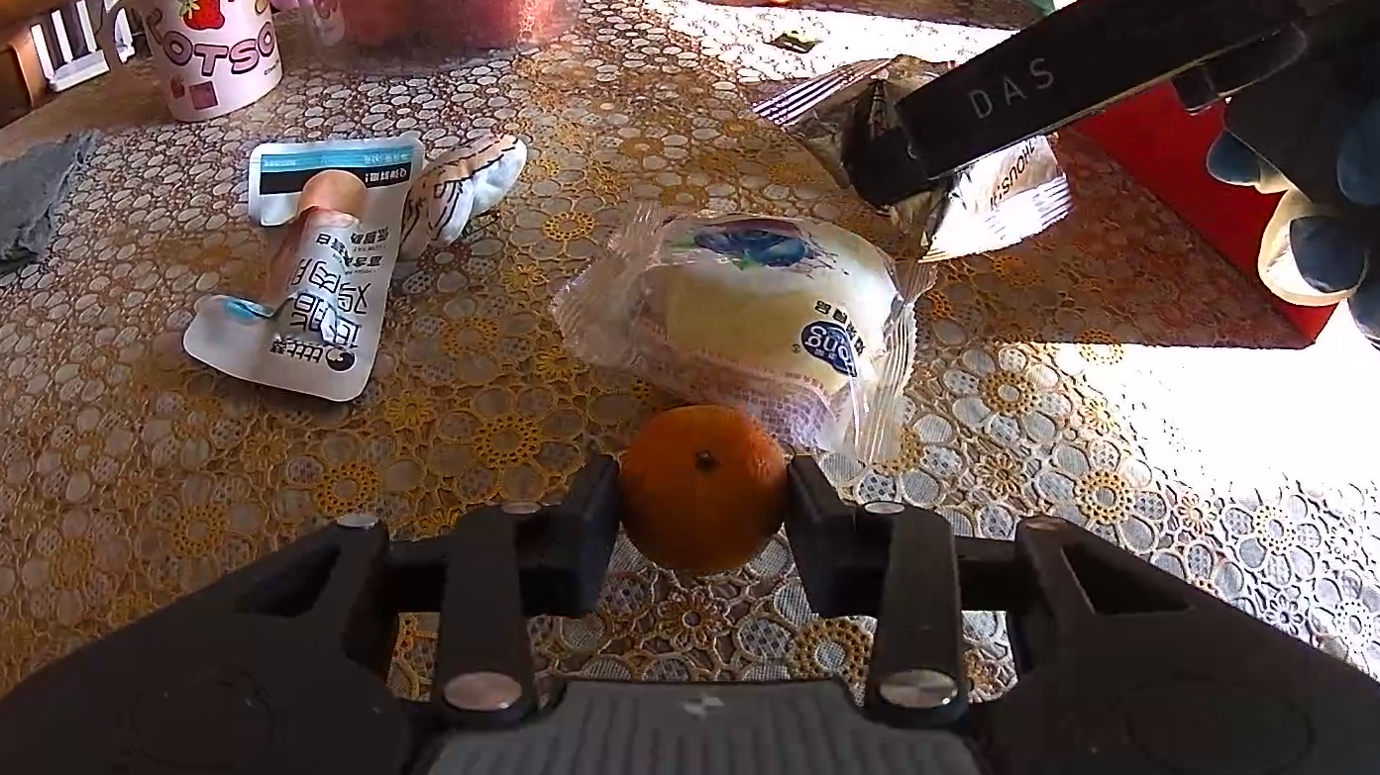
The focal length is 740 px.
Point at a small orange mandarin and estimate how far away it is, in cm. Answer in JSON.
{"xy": [702, 487], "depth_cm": 13.1}
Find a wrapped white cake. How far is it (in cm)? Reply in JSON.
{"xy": [758, 320], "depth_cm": 18.1}
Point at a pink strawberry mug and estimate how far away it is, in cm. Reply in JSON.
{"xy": [210, 28], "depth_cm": 32.3}
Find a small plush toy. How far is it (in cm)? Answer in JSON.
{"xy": [466, 189], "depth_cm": 24.3}
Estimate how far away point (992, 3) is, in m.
0.54
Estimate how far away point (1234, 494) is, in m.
0.18
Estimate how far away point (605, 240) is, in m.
0.27
